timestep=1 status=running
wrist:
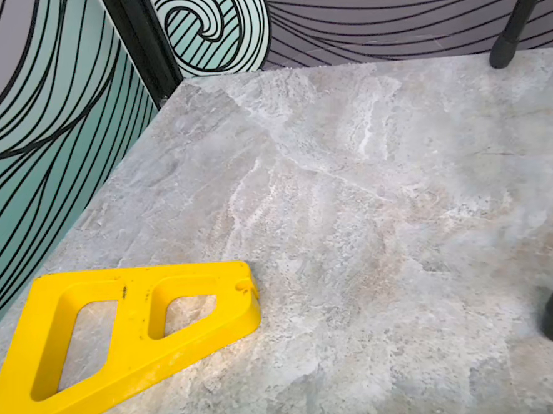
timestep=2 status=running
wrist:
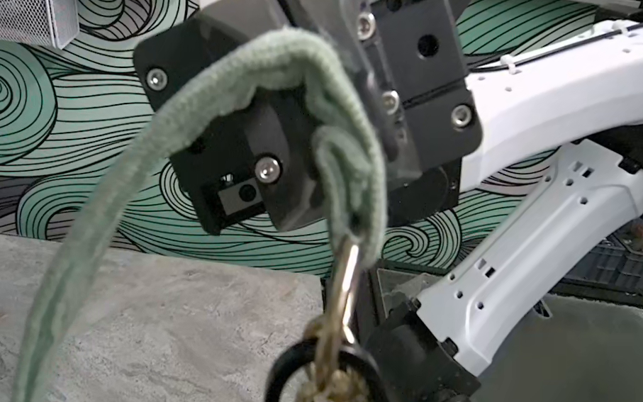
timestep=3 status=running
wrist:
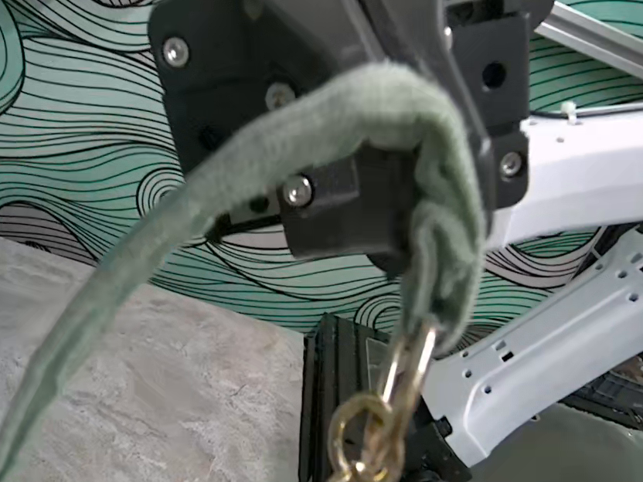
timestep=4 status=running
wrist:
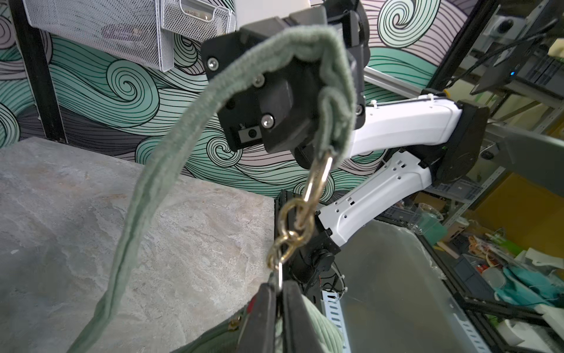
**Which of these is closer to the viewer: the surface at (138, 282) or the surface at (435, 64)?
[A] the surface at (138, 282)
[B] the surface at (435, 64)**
A

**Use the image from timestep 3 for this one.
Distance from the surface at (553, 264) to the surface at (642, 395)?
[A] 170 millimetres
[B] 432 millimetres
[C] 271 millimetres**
C

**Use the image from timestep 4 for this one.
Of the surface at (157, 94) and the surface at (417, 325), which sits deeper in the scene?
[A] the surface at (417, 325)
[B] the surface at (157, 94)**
B

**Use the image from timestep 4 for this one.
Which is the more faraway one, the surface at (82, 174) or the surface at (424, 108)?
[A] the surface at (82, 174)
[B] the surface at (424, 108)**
A

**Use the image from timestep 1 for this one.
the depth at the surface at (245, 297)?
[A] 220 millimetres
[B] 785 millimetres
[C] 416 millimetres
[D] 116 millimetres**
A

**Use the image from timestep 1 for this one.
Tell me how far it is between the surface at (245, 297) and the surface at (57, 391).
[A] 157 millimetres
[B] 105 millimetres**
B

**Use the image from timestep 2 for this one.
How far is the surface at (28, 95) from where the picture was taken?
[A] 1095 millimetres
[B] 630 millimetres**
B

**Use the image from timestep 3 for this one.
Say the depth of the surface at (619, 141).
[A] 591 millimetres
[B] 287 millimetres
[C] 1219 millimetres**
B

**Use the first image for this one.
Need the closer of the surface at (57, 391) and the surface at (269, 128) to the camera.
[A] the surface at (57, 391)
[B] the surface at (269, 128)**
A

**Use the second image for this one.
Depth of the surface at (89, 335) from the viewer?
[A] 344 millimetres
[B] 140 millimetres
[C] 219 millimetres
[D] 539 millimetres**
D

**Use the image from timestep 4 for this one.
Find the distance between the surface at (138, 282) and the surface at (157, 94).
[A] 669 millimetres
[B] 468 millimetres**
B

